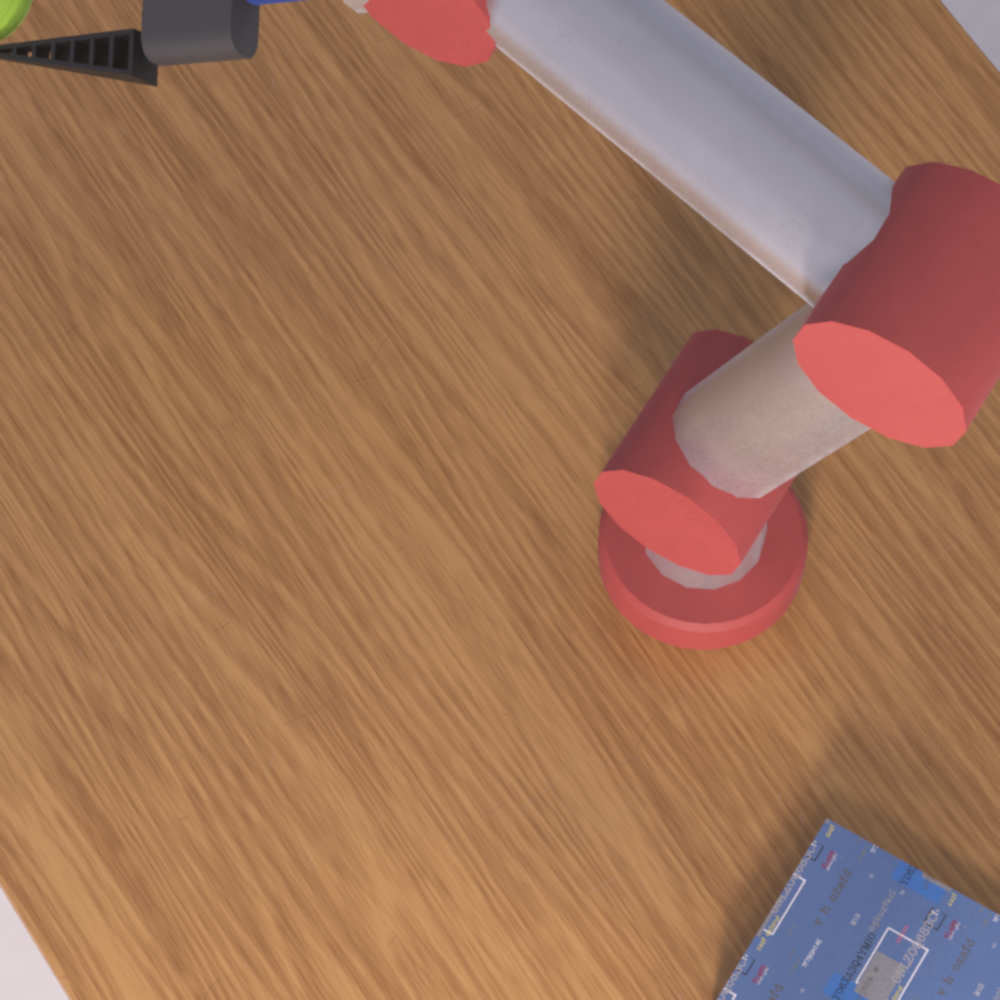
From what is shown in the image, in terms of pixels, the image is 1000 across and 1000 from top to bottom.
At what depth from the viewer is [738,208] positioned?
183.9 centimetres

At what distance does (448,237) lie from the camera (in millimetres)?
2333

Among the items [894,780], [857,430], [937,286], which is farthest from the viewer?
[894,780]

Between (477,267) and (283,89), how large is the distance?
188 mm

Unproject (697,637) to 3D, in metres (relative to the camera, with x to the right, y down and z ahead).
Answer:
(0.121, 0.084, 2.187)

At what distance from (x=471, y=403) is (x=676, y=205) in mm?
197

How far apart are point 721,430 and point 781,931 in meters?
0.317

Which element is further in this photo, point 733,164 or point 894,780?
point 894,780

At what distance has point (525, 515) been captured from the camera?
224.7 cm

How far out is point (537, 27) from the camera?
191.0 cm

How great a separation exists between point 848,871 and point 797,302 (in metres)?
0.397

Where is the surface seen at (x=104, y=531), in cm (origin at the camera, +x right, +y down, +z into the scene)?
(-24.8, 2.0, 224.5)

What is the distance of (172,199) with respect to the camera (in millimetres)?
2347

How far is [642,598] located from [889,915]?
0.245 m

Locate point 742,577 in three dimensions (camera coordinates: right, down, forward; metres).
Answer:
(0.149, 0.047, 2.190)

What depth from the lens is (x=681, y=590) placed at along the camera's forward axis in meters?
2.187

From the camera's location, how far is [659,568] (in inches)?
86.18

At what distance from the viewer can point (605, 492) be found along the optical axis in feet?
6.867

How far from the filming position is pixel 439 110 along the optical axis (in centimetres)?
237.4

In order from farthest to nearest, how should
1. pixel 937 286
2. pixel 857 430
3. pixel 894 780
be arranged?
pixel 894 780, pixel 857 430, pixel 937 286

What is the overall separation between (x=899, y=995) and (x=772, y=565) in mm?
278

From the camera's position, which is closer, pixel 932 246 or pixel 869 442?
pixel 932 246
